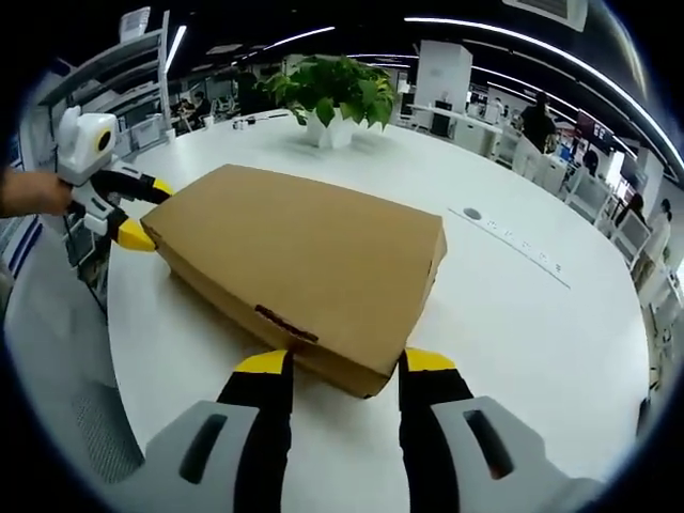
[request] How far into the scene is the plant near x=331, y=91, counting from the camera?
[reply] It's about 18.3 inches away.
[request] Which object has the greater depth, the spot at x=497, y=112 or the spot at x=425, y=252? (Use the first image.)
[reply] The spot at x=497, y=112, I'd say.
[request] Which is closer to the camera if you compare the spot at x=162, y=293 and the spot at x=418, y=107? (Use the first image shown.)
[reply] The spot at x=162, y=293, I think.
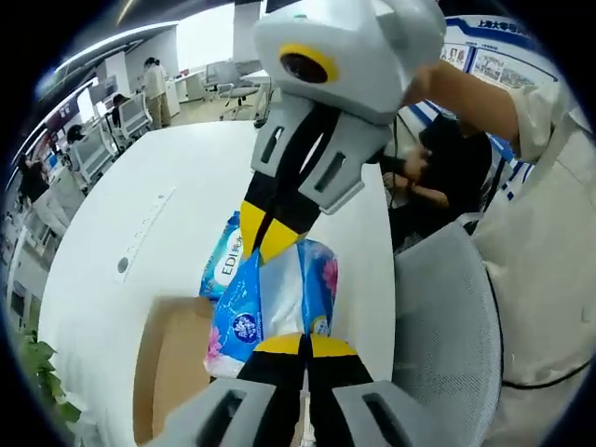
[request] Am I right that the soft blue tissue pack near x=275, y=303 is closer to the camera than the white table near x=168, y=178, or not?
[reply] yes
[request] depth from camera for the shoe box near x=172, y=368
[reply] Approximately 7.7 inches.
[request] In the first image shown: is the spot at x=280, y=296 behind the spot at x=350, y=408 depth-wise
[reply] no
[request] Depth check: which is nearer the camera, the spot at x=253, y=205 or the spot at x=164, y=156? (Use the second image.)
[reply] The spot at x=253, y=205 is in front.
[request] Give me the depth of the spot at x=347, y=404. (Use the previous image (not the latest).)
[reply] About 6.1 inches.
